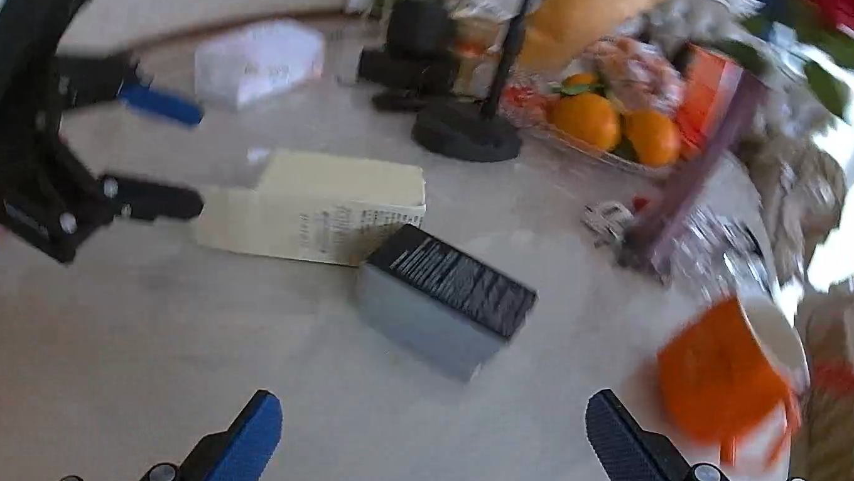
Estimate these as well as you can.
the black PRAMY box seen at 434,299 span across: 7.5 cm.
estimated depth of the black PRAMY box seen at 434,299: 17.2 cm.
